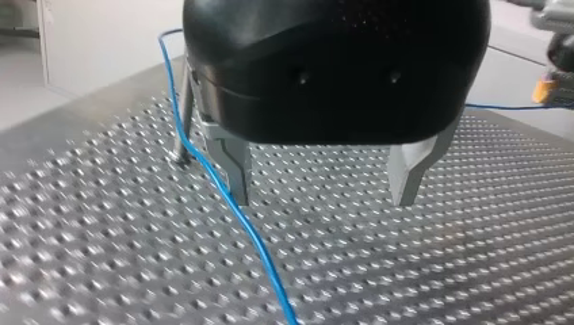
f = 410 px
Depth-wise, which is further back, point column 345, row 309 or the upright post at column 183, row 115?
upright post at column 183, row 115
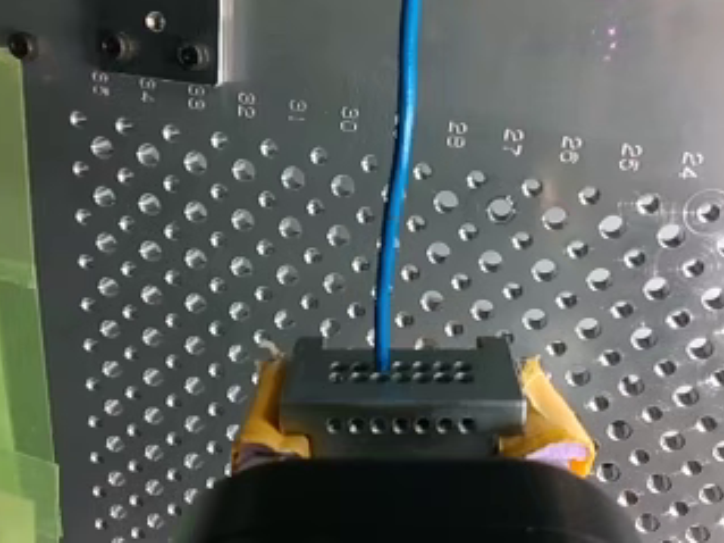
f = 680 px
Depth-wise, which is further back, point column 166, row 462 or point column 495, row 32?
point column 166, row 462
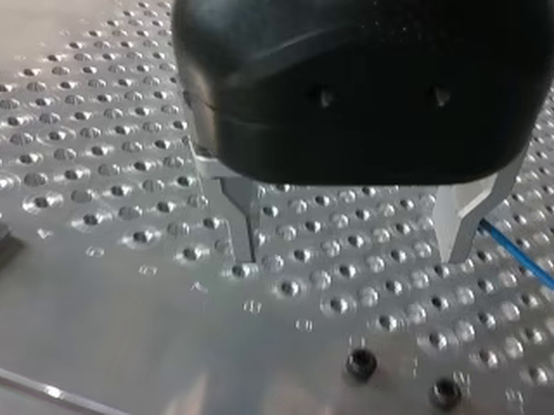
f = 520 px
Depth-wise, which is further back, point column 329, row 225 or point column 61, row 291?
point column 329, row 225
